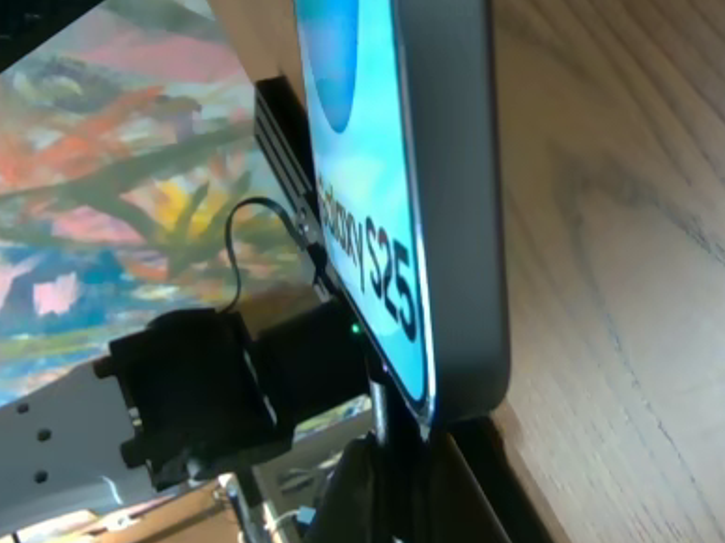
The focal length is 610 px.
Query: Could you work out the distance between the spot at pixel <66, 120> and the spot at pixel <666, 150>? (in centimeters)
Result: Somewhere around 89.2 cm.
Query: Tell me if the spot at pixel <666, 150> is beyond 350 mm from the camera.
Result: no
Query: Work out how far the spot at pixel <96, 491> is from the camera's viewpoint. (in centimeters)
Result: 28.5 cm.
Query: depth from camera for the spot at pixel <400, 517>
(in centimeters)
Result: Its depth is about 7.2 cm.
